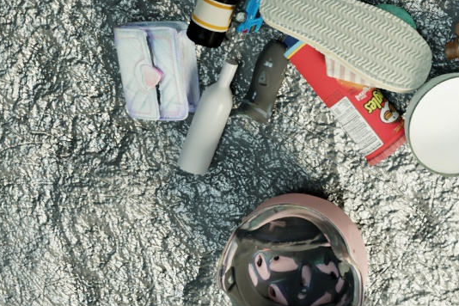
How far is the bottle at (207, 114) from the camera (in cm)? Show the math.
Opposite edges: (233, 56), (188, 172)
Physical size across the line of sight ≈ 20.2 cm
Apparent size = sqrt((233 - 188)^2 + (172 - 56)^2) = 124 px
Focal length ≈ 790 px
Depth = focal length * physical size / apparent size = 790 * 20.2 / 124 = 128.7 cm
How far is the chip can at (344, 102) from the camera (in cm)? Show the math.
Opposite edges: (286, 37), (382, 160)
Physical size across the line of sight ≈ 23.6 cm
Apparent size = sqrt((382 - 286)^2 + (160 - 37)^2) = 156 px
Depth = focal length * physical size / apparent size = 790 * 23.6 / 156 = 119.5 cm
